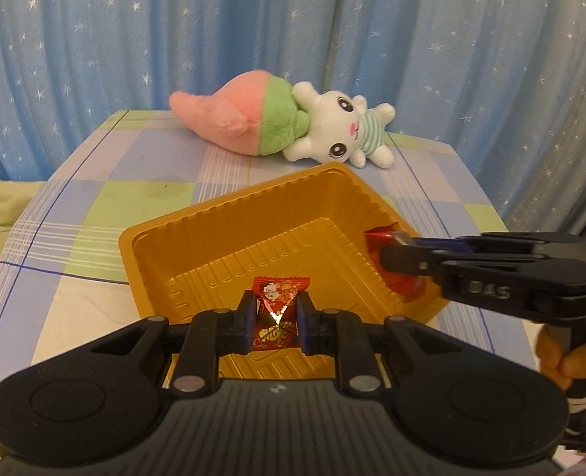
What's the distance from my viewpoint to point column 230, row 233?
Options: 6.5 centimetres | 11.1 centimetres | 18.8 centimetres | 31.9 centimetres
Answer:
31.9 centimetres
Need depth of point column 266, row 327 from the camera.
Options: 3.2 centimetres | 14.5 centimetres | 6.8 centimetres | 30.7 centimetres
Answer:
14.5 centimetres
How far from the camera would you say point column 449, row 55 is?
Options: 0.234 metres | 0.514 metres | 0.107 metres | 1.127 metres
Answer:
0.514 metres
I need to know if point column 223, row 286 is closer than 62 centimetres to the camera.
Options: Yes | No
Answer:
Yes
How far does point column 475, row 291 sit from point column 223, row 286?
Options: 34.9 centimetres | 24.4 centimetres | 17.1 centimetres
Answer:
24.4 centimetres
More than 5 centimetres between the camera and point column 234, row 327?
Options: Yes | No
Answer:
Yes
